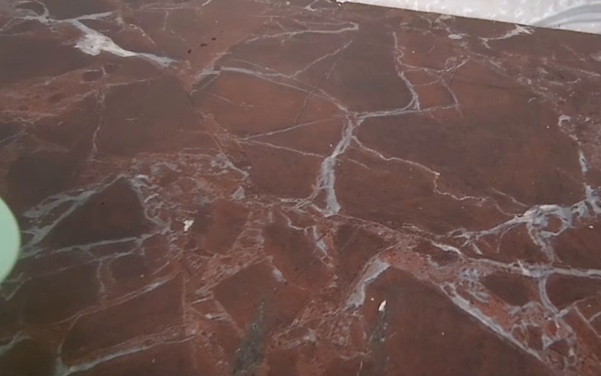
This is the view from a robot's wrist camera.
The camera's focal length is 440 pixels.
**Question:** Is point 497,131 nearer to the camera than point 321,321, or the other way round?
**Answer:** Point 321,321.

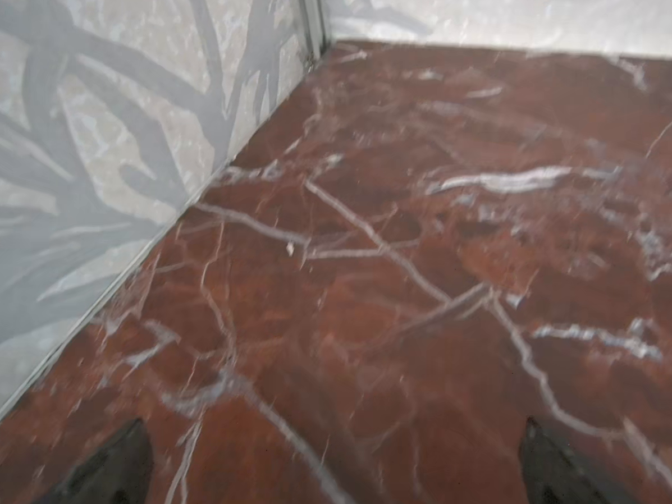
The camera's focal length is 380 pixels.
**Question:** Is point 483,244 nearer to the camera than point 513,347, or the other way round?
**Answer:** Point 513,347.

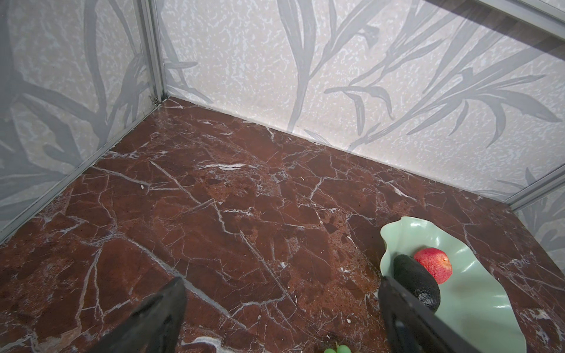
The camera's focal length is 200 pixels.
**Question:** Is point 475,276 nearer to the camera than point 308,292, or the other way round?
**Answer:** Point 308,292.

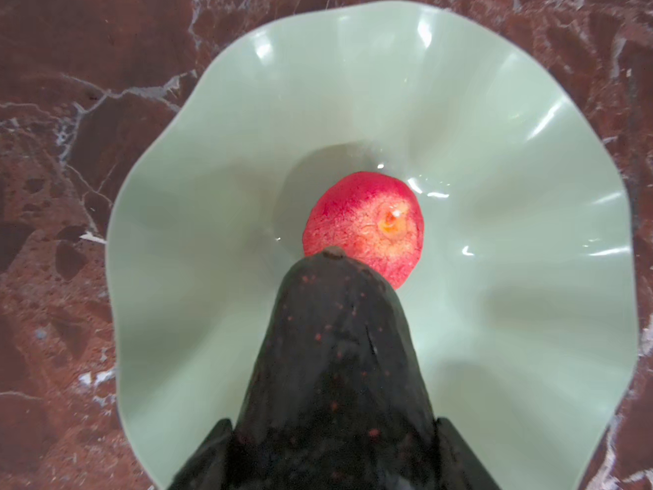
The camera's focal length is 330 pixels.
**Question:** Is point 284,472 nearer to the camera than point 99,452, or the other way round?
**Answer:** Point 284,472.

